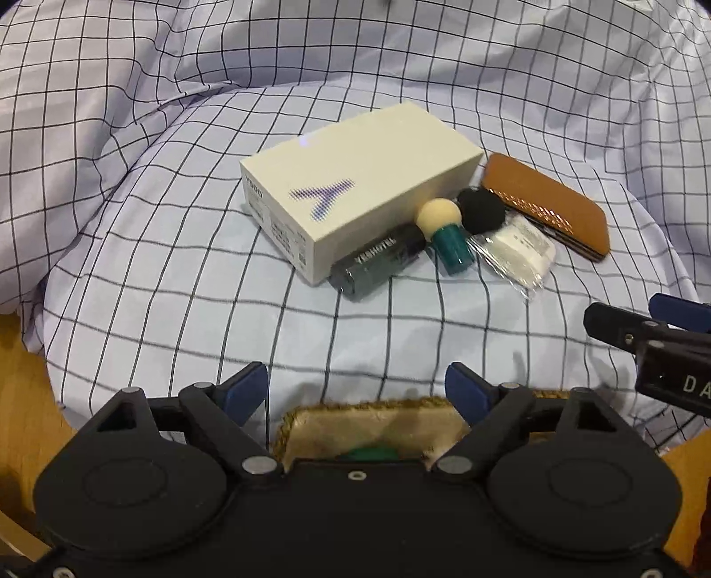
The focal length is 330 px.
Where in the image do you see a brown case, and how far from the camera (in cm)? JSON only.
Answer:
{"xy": [551, 205], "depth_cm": 27.2}

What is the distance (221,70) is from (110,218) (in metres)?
0.24

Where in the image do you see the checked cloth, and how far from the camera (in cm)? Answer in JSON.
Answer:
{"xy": [178, 267], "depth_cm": 21.9}

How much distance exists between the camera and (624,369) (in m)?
0.21

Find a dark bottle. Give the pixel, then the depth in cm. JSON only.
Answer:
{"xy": [378, 262], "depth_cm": 21.0}

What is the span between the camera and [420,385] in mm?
196

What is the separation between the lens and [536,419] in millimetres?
78

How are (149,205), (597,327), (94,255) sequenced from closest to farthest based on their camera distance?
(597,327) < (94,255) < (149,205)

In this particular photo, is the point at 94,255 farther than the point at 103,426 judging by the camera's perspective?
Yes

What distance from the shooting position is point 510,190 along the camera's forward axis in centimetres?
27.5

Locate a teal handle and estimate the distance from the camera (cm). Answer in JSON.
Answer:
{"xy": [447, 236], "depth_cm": 23.0}

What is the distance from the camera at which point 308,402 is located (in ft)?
0.61

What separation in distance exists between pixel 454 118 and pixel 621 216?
245 millimetres

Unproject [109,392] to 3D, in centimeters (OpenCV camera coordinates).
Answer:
(-17.4, 7.1, 17.4)

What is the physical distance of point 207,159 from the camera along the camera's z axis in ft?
0.92

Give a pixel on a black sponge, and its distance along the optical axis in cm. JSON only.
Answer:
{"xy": [482, 211], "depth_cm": 23.5}

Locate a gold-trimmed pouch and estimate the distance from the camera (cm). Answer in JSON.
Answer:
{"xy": [369, 427], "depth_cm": 19.3}

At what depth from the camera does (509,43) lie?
297 mm

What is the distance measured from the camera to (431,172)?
22.3cm

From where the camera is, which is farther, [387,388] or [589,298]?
[589,298]

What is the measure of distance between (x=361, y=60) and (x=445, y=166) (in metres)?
0.26

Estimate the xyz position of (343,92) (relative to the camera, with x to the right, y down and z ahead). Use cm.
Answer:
(-2.0, -24.7, 35.9)

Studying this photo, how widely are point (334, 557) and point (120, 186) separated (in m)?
0.34
